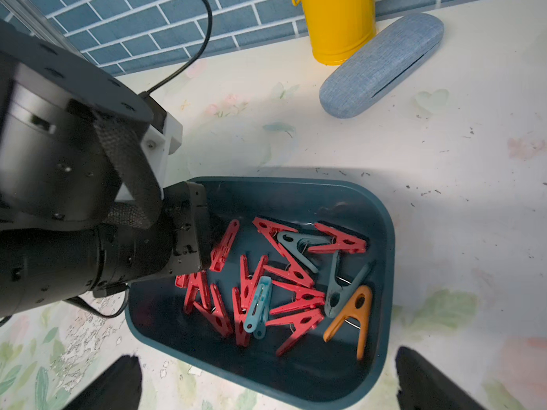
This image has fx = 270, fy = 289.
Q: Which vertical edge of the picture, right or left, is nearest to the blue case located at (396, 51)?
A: right
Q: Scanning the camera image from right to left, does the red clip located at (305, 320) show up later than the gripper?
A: no
